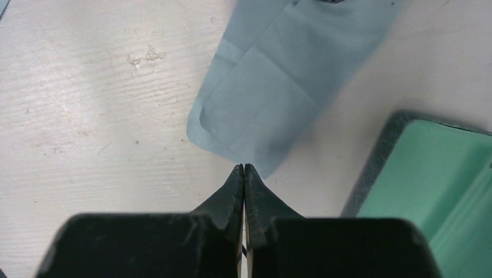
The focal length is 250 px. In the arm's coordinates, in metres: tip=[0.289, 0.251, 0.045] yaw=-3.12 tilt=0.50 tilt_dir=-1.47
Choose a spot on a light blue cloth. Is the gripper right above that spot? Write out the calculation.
Light blue cloth: pixel (294, 48)
Going straight down, the gripper lands at: (246, 151)
Offset right in the picture ≈ 0.028 m
Offset up in the picture ≈ 0.067 m
Picture right, in the arm's axes = (cos(yaw), sin(yaw)) = (cos(-3.12), sin(-3.12)) = (-1.000, -0.022)
Picture up, in the arm's axes = (-sin(yaw), cos(yaw)) = (0.022, -1.000)
Move = offset right × picture right + offset up × picture up = 0.028 × (-1.000, -0.022) + 0.067 × (0.022, -1.000) = (-0.027, -0.068) m
Goal = tip + move = (0.289, 0.251) + (-0.027, -0.068) = (0.262, 0.183) m
Length of the move = √((-0.027)² + (-0.068)²) = 0.073 m
Lined up (within 0.02 m)? 0.073 ≥ 0.02, so no
